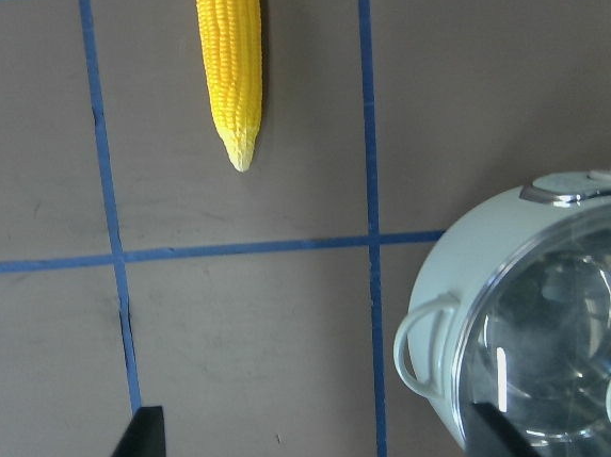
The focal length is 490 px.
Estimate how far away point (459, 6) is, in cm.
41.9
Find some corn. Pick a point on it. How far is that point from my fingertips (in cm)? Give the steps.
Where the fingertips would meet: at (310, 415), depth ~ 16.0 cm
Corn: at (228, 4), depth ~ 38.5 cm
Forward = object depth - fingertip depth = 38.5 - 16.0 = 22.5 cm
Right of the fingertips ~ -4.8 cm
Down from the fingertips ~ -23.9 cm
Distance = sqrt(forward**2 + right**2 + down**2) = sqrt(22.5**2 + (-4.8)**2 + (-23.9)**2) = 33.2 cm
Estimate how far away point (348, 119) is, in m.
0.437
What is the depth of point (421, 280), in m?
0.414
